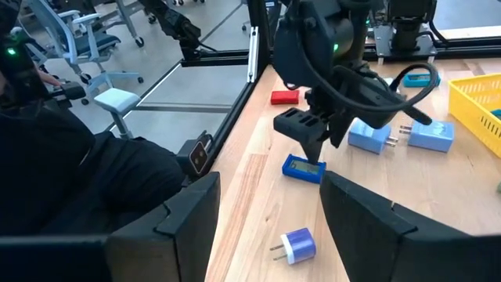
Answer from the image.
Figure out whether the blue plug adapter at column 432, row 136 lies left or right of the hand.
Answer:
right
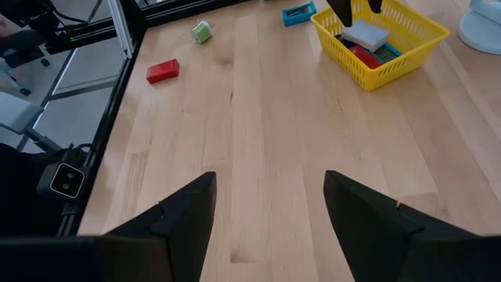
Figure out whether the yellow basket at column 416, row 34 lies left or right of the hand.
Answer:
right
